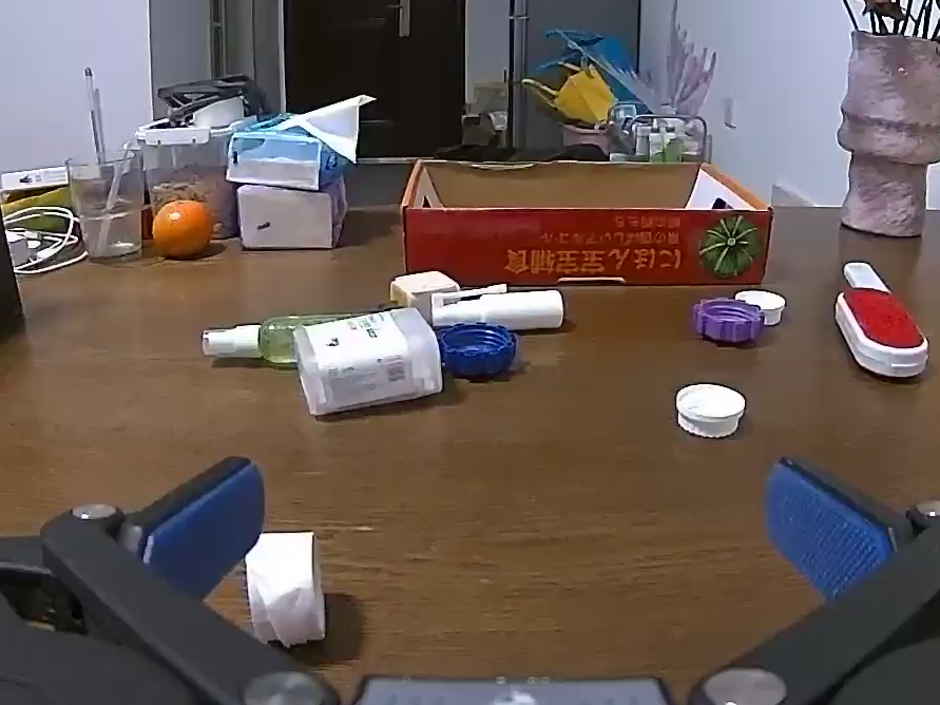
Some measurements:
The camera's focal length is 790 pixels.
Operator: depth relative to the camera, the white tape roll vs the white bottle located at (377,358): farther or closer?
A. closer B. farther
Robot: A. closer
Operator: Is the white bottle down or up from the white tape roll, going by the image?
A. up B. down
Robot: A. up
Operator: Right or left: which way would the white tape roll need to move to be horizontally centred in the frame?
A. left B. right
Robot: B. right
